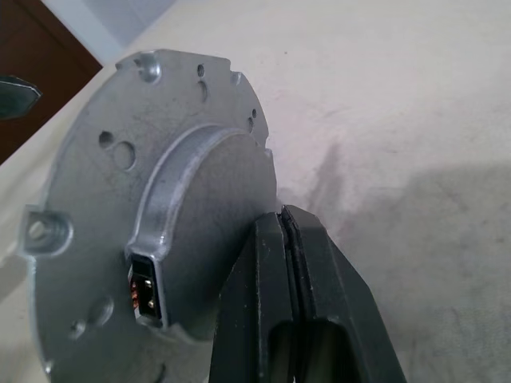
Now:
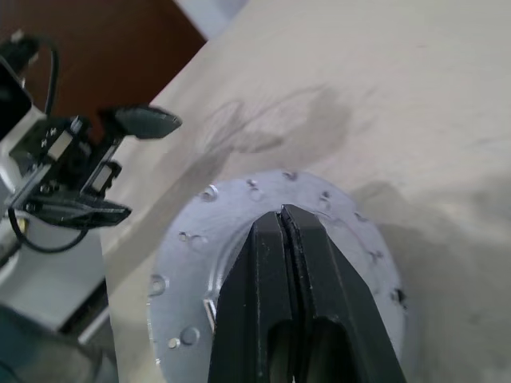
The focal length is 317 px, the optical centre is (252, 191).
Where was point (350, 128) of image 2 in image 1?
hidden
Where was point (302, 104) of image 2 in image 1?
hidden
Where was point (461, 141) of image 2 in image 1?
[346, 111]
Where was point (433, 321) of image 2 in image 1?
hidden
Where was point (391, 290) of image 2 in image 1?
hidden
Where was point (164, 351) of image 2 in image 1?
moved
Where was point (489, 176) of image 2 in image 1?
[371, 134]
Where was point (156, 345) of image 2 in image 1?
moved
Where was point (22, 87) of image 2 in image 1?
out of view
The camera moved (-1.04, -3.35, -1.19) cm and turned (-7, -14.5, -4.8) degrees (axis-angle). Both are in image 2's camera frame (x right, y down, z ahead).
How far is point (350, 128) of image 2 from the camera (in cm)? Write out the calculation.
Same point in image 1: hidden, so can't triangulate
Depth by eye ≈ 22.2 cm
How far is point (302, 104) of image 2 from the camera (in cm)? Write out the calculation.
Same point in image 1: hidden, so can't triangulate
Depth by eye ≈ 27.3 cm
